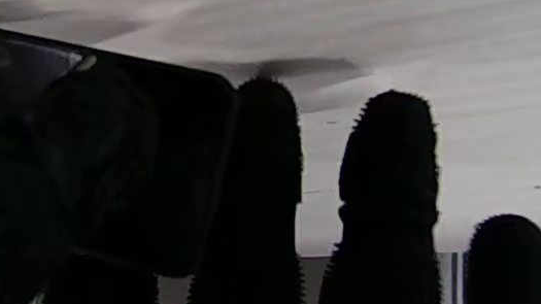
Which is closer: the spot at column 42, row 232, the spot at column 517, row 295?
the spot at column 42, row 232

depth of the spot at column 271, row 76
Use cm.
approximately 12.7 centimeters

Let me know the depth of the spot at column 473, row 80. Use cm.
approximately 13.3 centimeters

Say how far the spot at column 251, row 61 is from the spot at column 42, row 232. Use cm.
approximately 6.7 centimeters

